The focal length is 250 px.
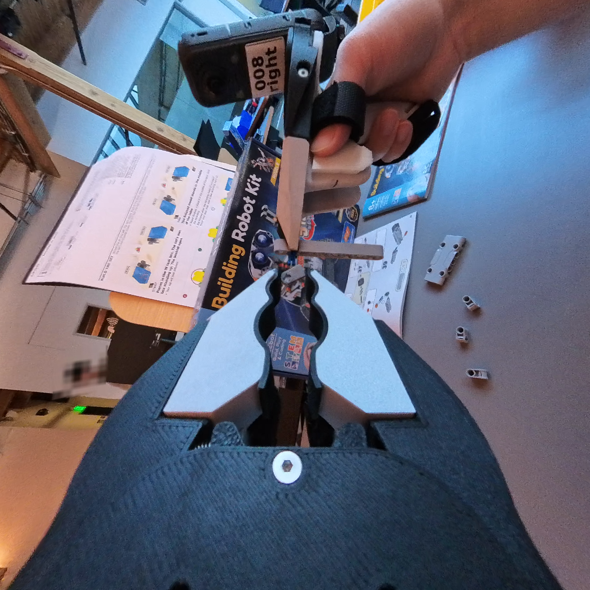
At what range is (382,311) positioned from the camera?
1.106 ft

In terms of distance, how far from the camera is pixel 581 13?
0.781ft

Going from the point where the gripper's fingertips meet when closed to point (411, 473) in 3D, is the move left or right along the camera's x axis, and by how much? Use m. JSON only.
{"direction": "right", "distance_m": 0.024}

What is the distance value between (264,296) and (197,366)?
0.042 metres

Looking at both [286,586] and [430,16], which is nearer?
[286,586]

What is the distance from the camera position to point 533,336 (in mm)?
201

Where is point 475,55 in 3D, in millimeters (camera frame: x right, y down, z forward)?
(120, -159, 164)

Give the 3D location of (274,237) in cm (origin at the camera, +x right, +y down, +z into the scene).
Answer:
(-3.0, -8.4, 36.4)

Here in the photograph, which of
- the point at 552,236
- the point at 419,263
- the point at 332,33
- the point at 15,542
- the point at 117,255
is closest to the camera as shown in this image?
the point at 332,33

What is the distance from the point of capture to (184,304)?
404 millimetres

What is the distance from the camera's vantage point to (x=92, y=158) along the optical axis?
350.0 centimetres

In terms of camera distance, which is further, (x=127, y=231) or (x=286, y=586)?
(x=127, y=231)

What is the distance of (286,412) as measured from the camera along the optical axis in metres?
0.479

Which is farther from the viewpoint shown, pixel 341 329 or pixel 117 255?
pixel 117 255

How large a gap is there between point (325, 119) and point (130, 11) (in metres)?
6.544

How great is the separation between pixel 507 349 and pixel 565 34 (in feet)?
1.045

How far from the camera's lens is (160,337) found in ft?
4.903

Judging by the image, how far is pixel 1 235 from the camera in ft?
10.305

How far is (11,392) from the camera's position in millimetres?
4676

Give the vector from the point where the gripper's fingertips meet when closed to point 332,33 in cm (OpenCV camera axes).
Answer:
(2.9, -18.5, 3.6)

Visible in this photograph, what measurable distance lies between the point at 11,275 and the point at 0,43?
251.4cm

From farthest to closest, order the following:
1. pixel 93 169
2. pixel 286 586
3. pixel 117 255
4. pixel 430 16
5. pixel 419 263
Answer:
pixel 93 169, pixel 117 255, pixel 419 263, pixel 430 16, pixel 286 586

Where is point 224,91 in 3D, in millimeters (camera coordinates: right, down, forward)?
(-59, -169, 205)

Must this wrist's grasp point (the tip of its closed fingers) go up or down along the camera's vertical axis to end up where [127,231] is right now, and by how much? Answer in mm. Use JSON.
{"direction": "up", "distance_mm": 94}

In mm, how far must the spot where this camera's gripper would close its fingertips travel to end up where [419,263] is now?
231

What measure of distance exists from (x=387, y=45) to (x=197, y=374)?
0.664 feet

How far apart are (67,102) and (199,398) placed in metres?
5.312
